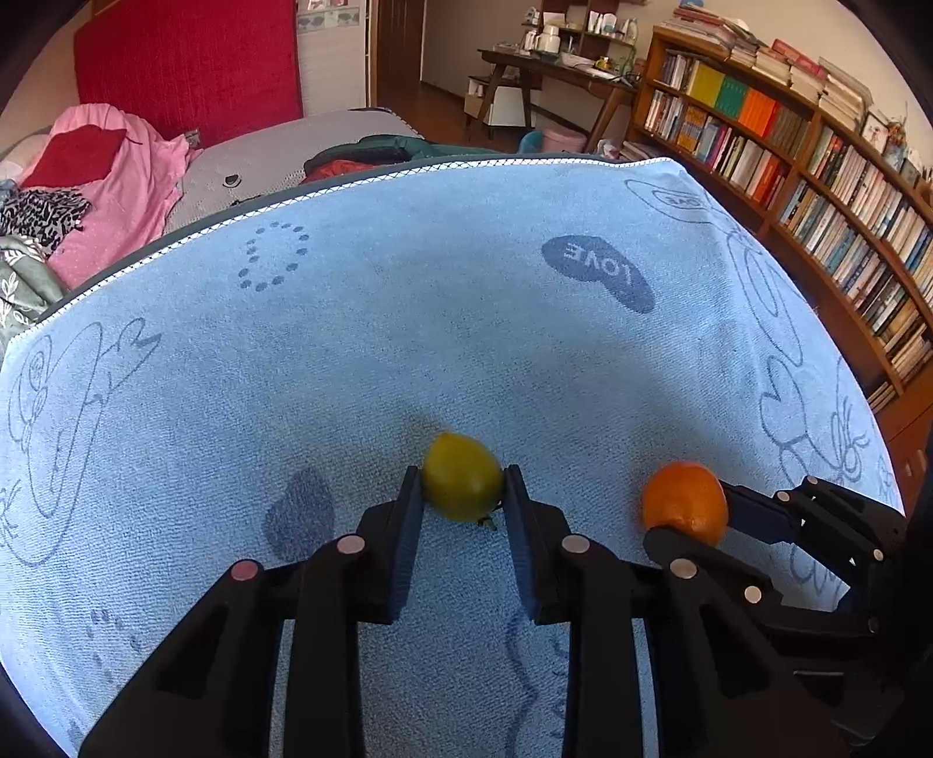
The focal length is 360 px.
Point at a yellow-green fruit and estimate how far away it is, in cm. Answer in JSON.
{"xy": [461, 474], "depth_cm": 10.9}
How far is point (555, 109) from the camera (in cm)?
185.4
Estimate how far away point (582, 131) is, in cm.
168.4
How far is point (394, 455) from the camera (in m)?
0.136
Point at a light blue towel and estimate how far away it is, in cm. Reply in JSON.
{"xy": [286, 356], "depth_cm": 15.4}
